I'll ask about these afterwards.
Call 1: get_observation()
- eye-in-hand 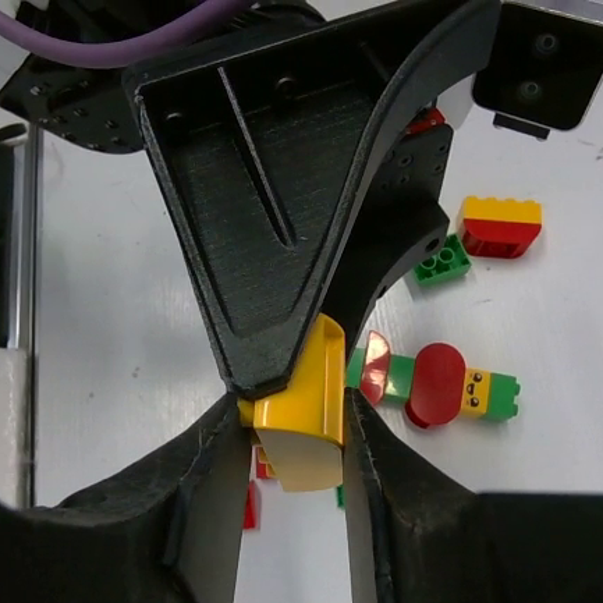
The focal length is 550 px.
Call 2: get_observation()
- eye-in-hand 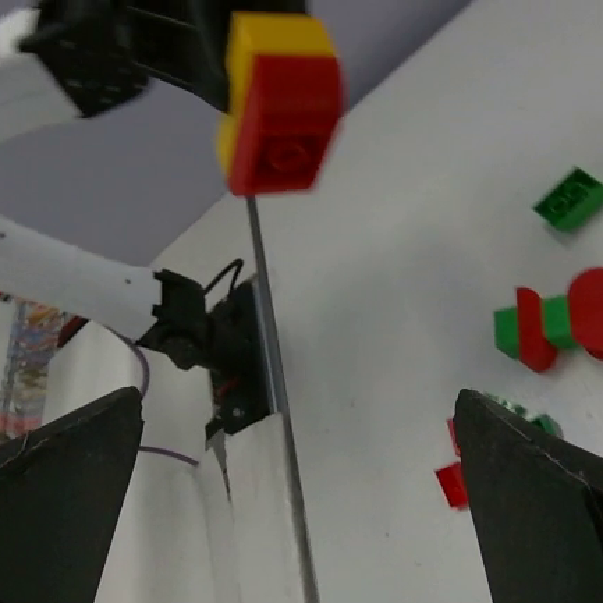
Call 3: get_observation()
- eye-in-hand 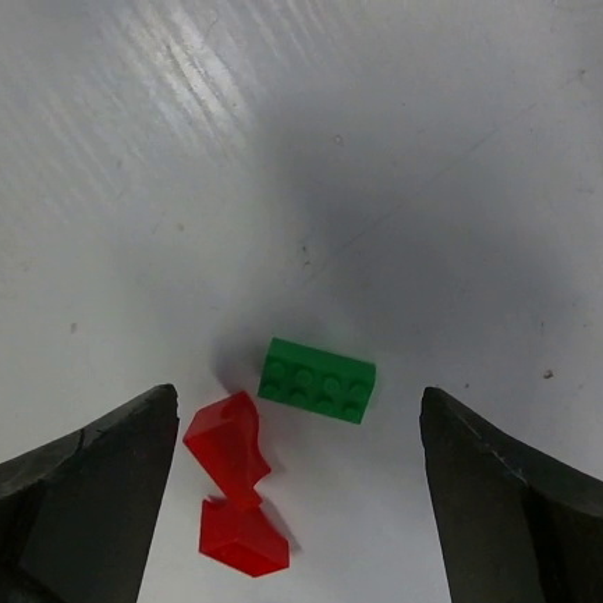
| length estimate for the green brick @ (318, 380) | 3.1 cm |
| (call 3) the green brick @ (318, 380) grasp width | 1.8 cm |
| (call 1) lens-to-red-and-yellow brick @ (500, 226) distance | 44.6 cm |
